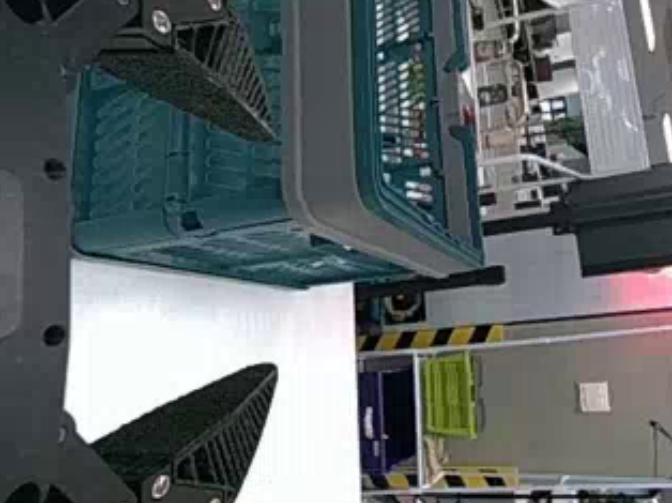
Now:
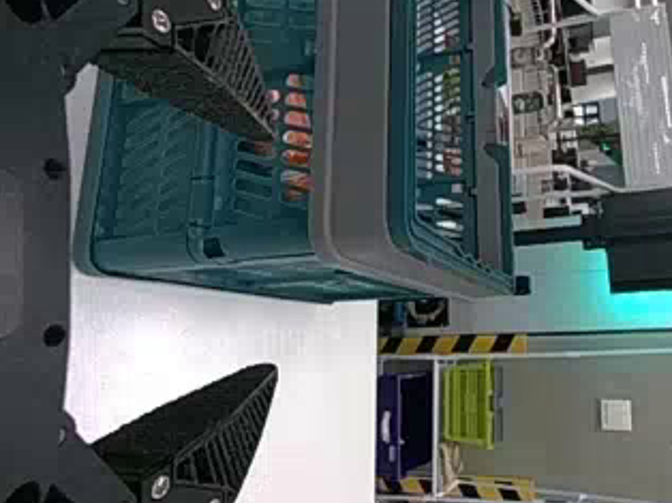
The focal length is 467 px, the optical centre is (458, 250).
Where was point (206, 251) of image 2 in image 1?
[184, 224]
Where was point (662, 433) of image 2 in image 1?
[638, 411]
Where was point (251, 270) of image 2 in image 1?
[227, 250]
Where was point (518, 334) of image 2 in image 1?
[495, 325]
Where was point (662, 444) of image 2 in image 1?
[639, 421]
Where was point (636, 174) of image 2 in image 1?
[601, 160]
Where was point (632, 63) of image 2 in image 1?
[592, 52]
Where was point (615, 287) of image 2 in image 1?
[586, 271]
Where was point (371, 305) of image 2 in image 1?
[346, 287]
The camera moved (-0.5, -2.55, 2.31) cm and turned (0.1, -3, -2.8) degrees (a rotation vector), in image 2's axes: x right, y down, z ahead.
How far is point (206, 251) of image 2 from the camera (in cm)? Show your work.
In image 1: (184, 224)
Lens distortion: small
Without the rotation = (184, 224) rotated by (-0.1, 3, 2.8) degrees = (217, 213)
Disparity in y = 213 - 251 = -38 px
Pixels from centre = 213 - 250 = -37 px
Depth = (focal length * move down - pixels from centre * move ahead) / disparity = (467 * (-2.55) - (-37) * 2.31) / (-38) = (-1190.85 - (-85.47)) / (-38) = -1105.38 / (-38) = 29.1 cm
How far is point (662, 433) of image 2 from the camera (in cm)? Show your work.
In image 1: (638, 411)
Lens distortion: small
Without the rotation = (638, 411) rotated by (-0.1, 3, 2.8) degrees = (658, 425)
Disparity in y = 425 - 433 = -8 px, too small to triangulate
Estimated depth ~ 189.0 cm
